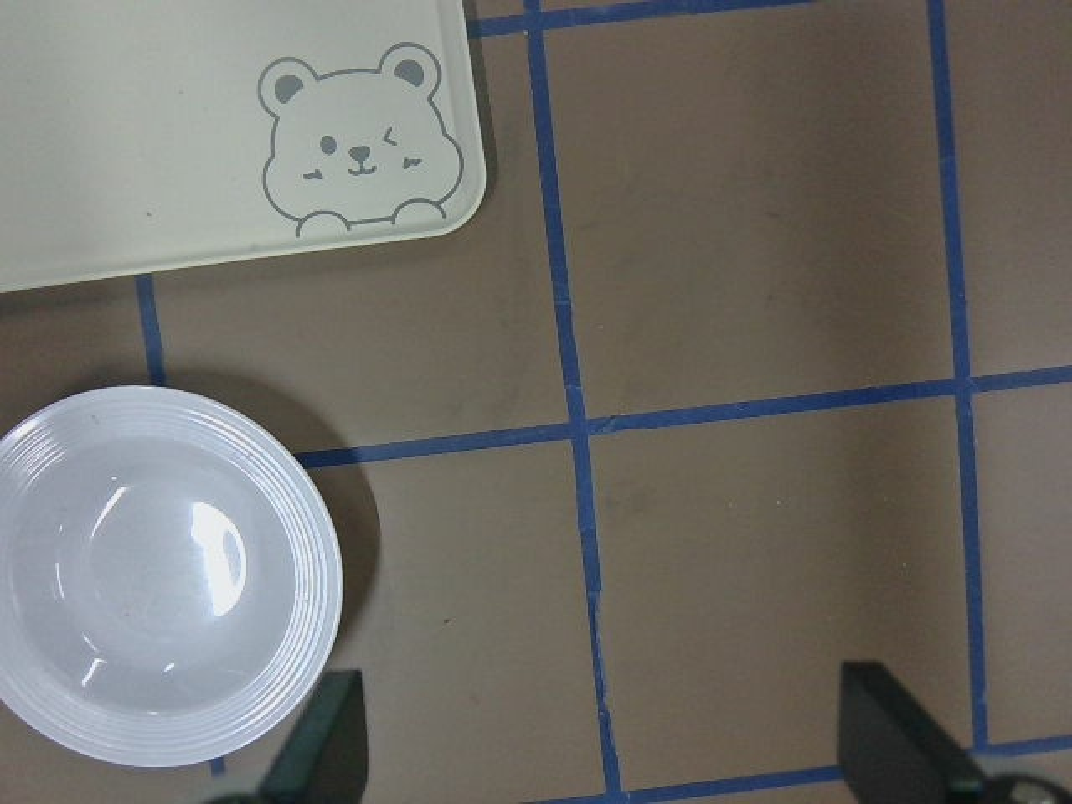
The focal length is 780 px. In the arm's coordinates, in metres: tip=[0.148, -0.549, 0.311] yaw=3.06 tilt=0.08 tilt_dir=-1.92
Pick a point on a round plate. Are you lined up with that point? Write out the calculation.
Round plate: at (320, 588)
Where the gripper would land: (550, 481)
Error right in the picture ~ -0.134 m
Error up in the picture ~ -0.055 m
Picture right, in the arm's axes = (cos(yaw), sin(yaw)) = (cos(3.06), sin(3.06)) = (-0.997, 0.082)
Picture up, in the arm's axes = (-sin(yaw), cos(yaw)) = (-0.082, -0.997)
Move = error right * picture right + error up * picture up = -0.134 * (-0.997, 0.082) + (-0.055) * (-0.082, -0.997) = (0.138, 0.044) m
Target = tip + move = (0.148, -0.549) + (0.138, 0.044) = (0.286, -0.505) m
Length of the move = sqrt(0.138**2 + 0.044**2) = 0.145 m
Lined up (within 0.02 m)? 0.145 >= 0.02, so no
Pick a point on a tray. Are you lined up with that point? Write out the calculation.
Tray: at (168, 134)
Where the gripper would land: (550, 481)
Error right in the picture ~ -0.215 m
Error up in the picture ~ 0.207 m
Picture right, in the arm's axes = (cos(yaw), sin(yaw)) = (cos(3.06), sin(3.06)) = (-0.997, 0.082)
Picture up, in the arm's axes = (-sin(yaw), cos(yaw)) = (-0.082, -0.997)
Move = error right * picture right + error up * picture up = -0.215 * (-0.997, 0.082) + 0.207 * (-0.082, -0.997) = (0.197, -0.224) m
Target = tip + move = (0.148, -0.549) + (0.197, -0.224) = (0.345, -0.773) m
Length of the move = sqrt(0.197**2 + (-0.224)**2) = 0.298 m
Lined up (within 0.02 m)? 0.298 >= 0.02, so no
